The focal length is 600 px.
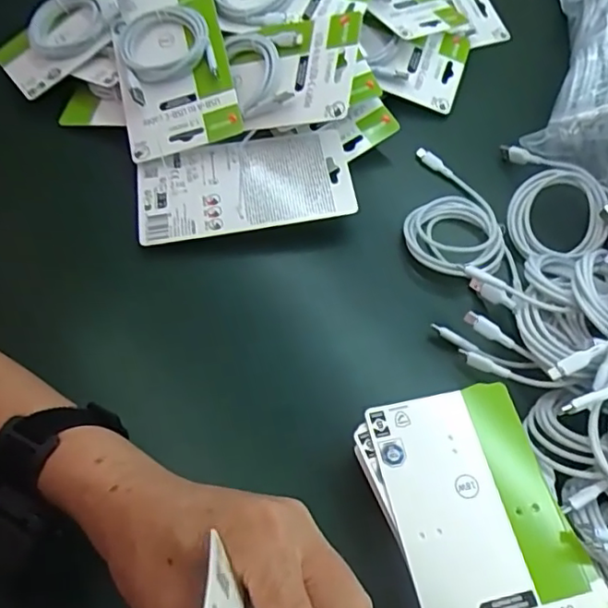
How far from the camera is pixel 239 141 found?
53.9 cm

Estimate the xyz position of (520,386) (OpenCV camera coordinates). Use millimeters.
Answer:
(160, 61, 438)

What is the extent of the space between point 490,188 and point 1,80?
49.9cm

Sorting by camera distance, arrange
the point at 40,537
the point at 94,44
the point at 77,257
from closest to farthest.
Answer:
the point at 40,537, the point at 77,257, the point at 94,44

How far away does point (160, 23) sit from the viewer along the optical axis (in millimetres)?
556

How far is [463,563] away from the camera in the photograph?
346 millimetres

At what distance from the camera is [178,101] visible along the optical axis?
0.536 m

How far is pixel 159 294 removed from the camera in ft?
1.759

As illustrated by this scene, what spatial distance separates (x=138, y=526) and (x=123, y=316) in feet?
0.968

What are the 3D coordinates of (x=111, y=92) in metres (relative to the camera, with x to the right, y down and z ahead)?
(-0.177, -0.194, 0.563)

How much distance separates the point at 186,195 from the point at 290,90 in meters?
0.124

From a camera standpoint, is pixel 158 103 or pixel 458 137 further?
pixel 458 137

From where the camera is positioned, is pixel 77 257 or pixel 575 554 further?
pixel 77 257

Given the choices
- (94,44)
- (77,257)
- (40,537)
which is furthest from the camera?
(94,44)

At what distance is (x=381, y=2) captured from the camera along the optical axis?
589 mm

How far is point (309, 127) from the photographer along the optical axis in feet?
1.853

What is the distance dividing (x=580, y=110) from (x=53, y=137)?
18.10 inches

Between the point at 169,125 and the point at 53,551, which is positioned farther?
the point at 169,125

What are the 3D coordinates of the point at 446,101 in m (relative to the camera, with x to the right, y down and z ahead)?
(0.139, -0.197, 0.592)

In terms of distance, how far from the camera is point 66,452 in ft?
1.010

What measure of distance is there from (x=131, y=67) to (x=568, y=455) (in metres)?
0.474

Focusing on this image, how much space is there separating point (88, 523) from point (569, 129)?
1.491ft

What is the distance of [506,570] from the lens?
1.136 feet
